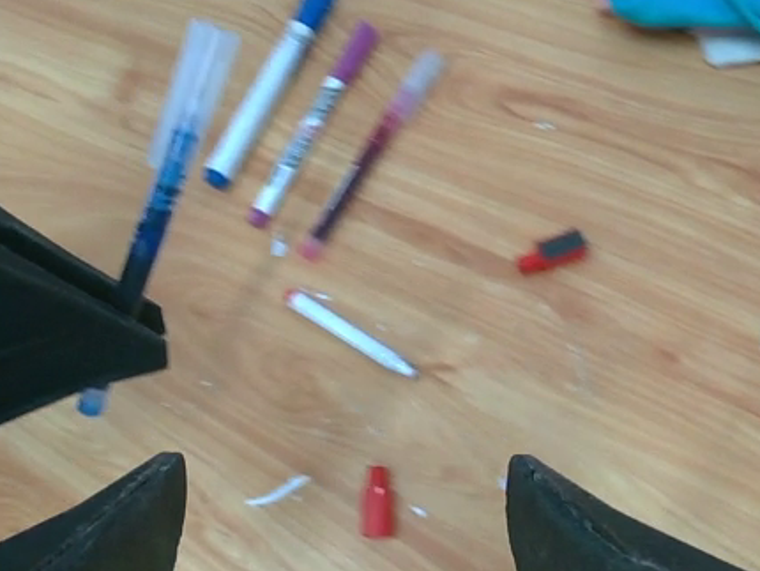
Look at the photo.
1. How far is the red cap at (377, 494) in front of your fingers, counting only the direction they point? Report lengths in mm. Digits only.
88
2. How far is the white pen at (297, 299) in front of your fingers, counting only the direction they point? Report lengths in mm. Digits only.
188
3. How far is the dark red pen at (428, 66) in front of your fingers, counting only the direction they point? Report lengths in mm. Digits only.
309
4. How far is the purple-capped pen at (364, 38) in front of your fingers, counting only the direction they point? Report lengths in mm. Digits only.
334
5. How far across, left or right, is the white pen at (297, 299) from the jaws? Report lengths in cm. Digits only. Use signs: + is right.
-2.2
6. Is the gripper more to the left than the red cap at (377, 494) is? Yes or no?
Yes
